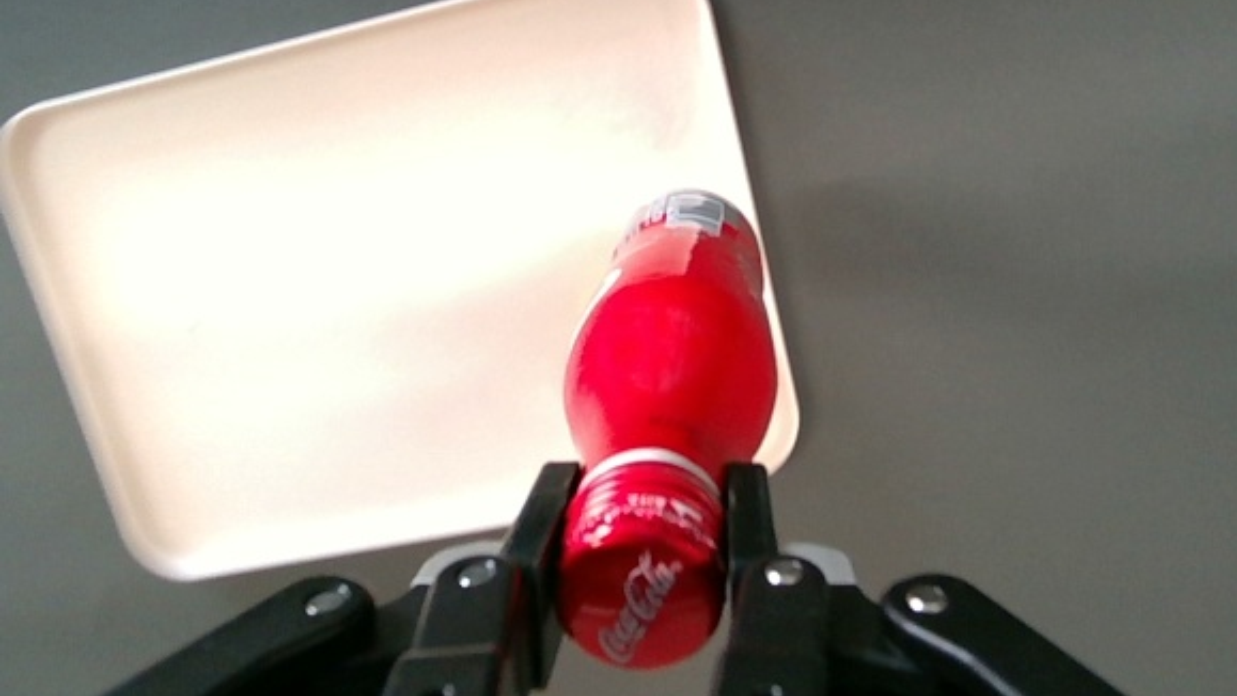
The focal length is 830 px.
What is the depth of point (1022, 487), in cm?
42.0
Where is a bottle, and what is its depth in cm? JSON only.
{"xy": [671, 376], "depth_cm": 16.0}
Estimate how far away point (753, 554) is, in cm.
11.7
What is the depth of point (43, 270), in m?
0.43
